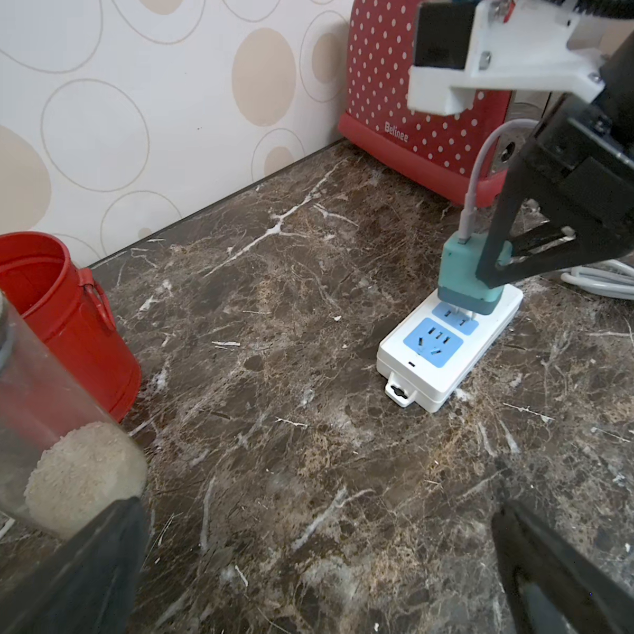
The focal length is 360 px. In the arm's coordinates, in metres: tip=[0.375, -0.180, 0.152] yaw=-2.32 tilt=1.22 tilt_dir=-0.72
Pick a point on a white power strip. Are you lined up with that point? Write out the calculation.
White power strip: pixel (431, 351)
Spot straight below the gripper: (332, 597)
Gap right in the picture ≈ 0.079 m
Gap up in the picture ≈ 0.135 m
Picture right, in the arm's axes = (cos(yaw), sin(yaw)) = (cos(-2.32), sin(-2.32)) = (-0.681, -0.732)
Picture up, in the arm's axes = (-sin(yaw), cos(yaw)) = (0.732, -0.681)
Move = gap right × picture right + gap up × picture up = 0.079 × (-0.681, -0.732) + 0.135 × (0.732, -0.681) = (0.045, -0.150) m
Target = tip + move = (0.375, -0.180) + (0.045, -0.150) = (0.420, -0.330) m
Distance to move = √(0.045² + (-0.150)²) = 0.157 m
Lined up (within 0.02 m)? 0.157 ≥ 0.02, so no
